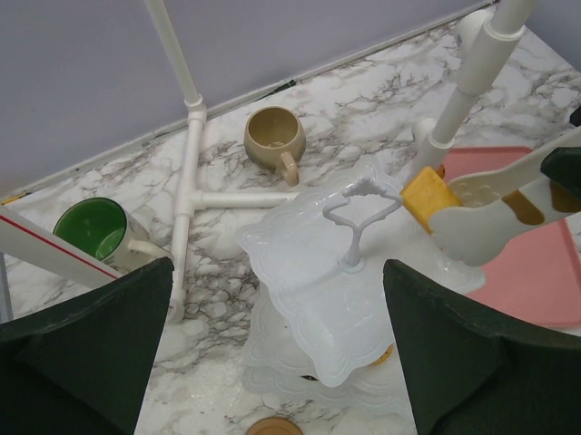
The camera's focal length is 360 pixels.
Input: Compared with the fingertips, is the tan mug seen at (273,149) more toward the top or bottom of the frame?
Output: top
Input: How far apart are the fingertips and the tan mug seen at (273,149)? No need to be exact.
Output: 42 cm
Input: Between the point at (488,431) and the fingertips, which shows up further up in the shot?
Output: the fingertips
